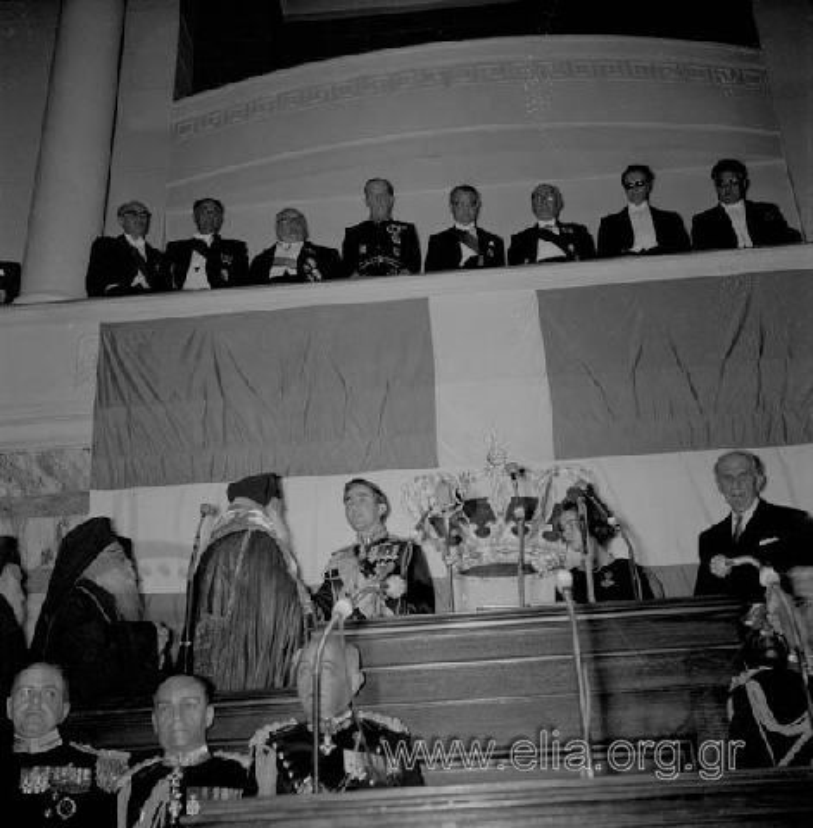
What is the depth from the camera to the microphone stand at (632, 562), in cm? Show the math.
Edge pixels: (620, 518), (640, 600)
Real span across the view ~ 37.1 cm
Apparent span = sqrt((640 - 620)**2 + (600 - 518)**2) = 84 px
Focal length ~ 910 px
Distance from the camera = focal length * real span / apparent span = 910 * 37.1 / 84 = 401.9 cm
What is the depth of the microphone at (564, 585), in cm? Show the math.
Edge pixels: (564, 568), (564, 601)
Real span across the view ~ 8.9 cm
Apparent span = 601 - 568 = 33 px
Distance from the camera = focal length * real span / apparent span = 910 * 8.9 / 33 = 245.4 cm
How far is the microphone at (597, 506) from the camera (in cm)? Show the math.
Edge pixels: (579, 479), (615, 528)
Real span across the view ~ 28.6 cm
Apparent span = sqrt((615 - 579)**2 + (528 - 479)**2) = 61 px
Distance from the camera = focal length * real span / apparent span = 910 * 28.6 / 61 = 426.7 cm
